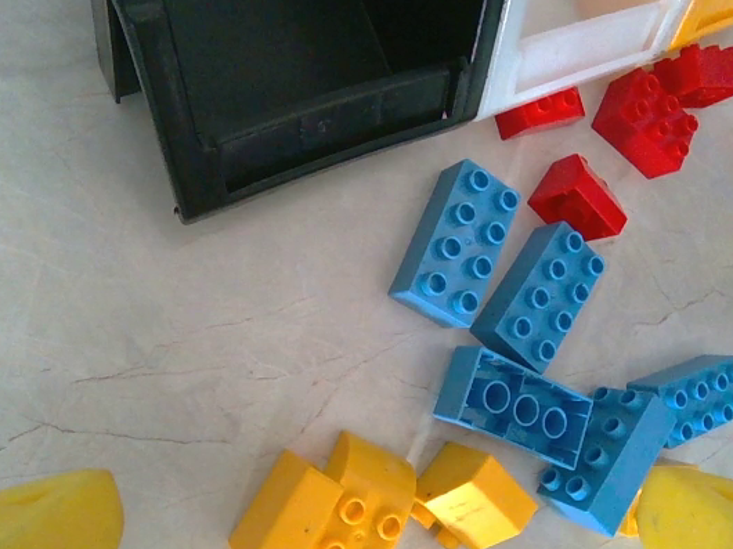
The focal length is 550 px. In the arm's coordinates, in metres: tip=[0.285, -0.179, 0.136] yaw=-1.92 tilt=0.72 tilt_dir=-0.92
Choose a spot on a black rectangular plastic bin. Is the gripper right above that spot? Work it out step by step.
Black rectangular plastic bin: pixel (280, 69)
Going straight down, the gripper lands at: (240, 427)
Error right in the image ≈ 0.010 m
Error up in the image ≈ 0.137 m
Image right, in the arm's axes = (cos(yaw), sin(yaw)) = (cos(-1.92), sin(-1.92)) = (-0.342, -0.940)
Image up, in the arm's axes = (-sin(yaw), cos(yaw)) = (0.940, -0.342)
Move = error right × image right + error up × image up = 0.010 × (-0.342, -0.940) + 0.137 × (0.940, -0.342) = (0.125, -0.056) m
Goal = tip + move = (0.285, -0.179) + (0.125, -0.056) = (0.410, -0.235) m
Length of the move = √(0.125² + (-0.056)²) = 0.137 m
Lined up (within 0.02 m)? 0.137 ≥ 0.02, so no
